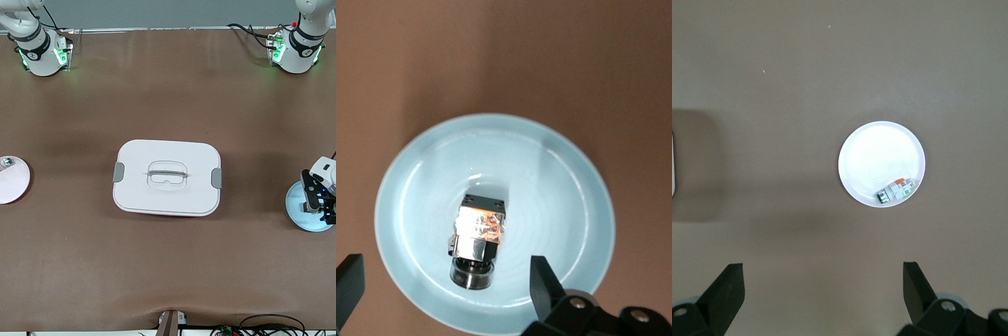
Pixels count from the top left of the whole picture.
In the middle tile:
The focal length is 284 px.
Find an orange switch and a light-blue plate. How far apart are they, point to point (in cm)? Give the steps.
Orange switch: pixel (479, 237), depth ≈ 20.8 cm
Light-blue plate: pixel (420, 183), depth ≈ 23.2 cm
Difference across the image ≈ 6.1 cm
Depth difference = 23.2 − 20.8 = 2.4 cm
Total distance = √(difference across the image² + depth difference²) = √(6.1² + 2.4²) = 6.6 cm
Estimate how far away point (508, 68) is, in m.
0.212
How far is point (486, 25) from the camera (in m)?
0.208
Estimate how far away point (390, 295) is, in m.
0.270
